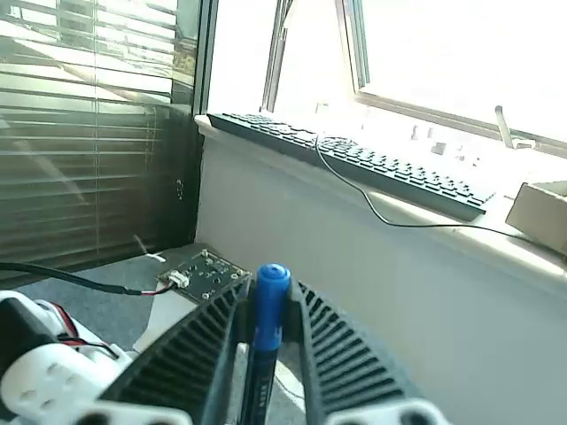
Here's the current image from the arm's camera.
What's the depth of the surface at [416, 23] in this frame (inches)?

About 31.9 in.

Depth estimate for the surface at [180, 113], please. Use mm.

About 744 mm.

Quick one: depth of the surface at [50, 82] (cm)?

About 58.7 cm.

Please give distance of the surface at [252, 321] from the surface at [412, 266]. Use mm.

About 411 mm.

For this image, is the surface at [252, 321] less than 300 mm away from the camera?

Yes.

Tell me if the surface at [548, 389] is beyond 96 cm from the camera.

No.

